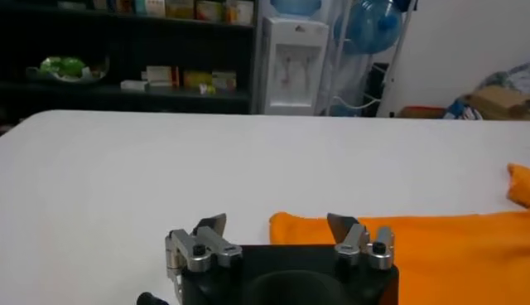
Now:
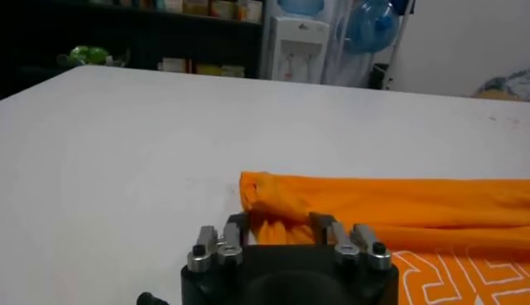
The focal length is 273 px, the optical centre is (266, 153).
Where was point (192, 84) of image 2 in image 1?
[187, 133]
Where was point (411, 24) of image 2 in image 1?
[414, 19]
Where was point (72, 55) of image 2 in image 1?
[43, 67]
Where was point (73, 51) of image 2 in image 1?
[44, 64]
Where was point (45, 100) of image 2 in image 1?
out of view
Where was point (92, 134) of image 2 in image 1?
[39, 269]
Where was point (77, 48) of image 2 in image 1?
[48, 59]
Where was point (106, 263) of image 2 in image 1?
out of view
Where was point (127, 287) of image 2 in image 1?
out of view
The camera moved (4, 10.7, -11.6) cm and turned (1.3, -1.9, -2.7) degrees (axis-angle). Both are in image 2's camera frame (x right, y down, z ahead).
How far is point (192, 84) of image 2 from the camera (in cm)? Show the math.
Match in image 1: (187, 133)
Lens distortion: small
Corrected for the turn = (187, 133) rotated by (-1.3, 1.9, 2.7) degrees = (198, 136)
Parallax in y = 136 - 84 = 52 px
Pixels from centre = 136 - 153 = -17 px
Depth = (focal length × move down - pixels from centre × move ahead) / parallax = (273 × 10.7 - (-17) × (-11.6)) / 52 = (2921.1 - 197.2) / 52 = 2723.9 / 52 = 52.4 cm
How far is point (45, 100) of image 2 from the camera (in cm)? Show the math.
Match in image 1: out of view, so can't triangulate
Depth ≈ 38.8 cm
